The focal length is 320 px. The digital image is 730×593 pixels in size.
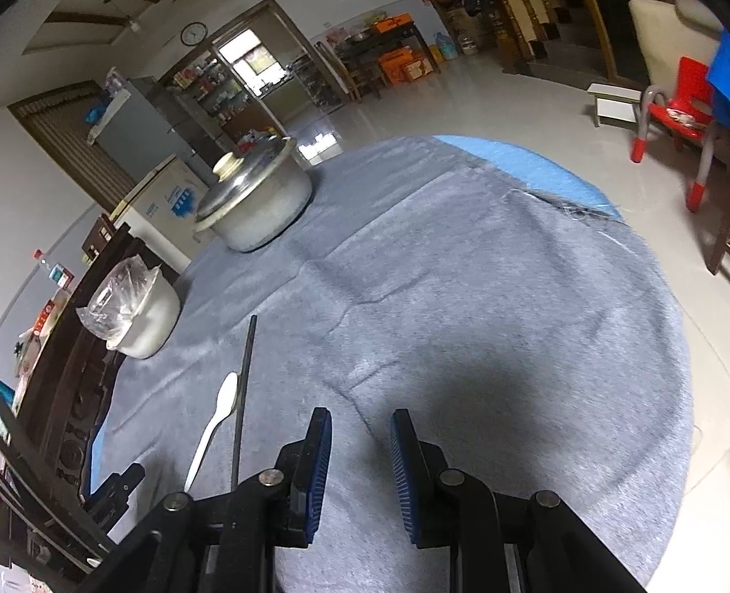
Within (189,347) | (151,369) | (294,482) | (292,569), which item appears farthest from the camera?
(151,369)

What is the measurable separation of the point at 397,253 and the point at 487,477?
214 millimetres

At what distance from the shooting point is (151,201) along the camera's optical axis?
1.515 meters

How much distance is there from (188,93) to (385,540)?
4940 millimetres

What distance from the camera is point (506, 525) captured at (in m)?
0.058

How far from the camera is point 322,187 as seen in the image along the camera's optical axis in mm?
508

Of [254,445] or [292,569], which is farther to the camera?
[254,445]

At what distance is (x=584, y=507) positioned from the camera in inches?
4.23

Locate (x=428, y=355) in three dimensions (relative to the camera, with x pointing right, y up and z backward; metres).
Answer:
(0.045, -0.041, -0.219)

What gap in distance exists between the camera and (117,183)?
204.8cm

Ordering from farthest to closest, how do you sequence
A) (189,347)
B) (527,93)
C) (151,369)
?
(527,93)
(151,369)
(189,347)

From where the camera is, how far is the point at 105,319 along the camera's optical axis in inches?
15.79

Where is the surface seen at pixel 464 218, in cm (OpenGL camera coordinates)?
(9.5, 7.6, -28.9)

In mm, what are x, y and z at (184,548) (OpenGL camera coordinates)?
(-42, -57, -47)

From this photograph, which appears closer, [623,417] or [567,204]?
[623,417]

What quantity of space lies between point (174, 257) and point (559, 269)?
6.116 ft

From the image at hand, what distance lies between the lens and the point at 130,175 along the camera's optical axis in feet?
7.256

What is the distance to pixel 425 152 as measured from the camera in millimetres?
416

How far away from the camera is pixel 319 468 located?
0.277ft

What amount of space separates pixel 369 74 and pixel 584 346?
4.290 meters

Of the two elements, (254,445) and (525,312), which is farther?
(254,445)

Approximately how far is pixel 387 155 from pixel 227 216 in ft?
0.846

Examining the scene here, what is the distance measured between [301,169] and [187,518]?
19.56 inches
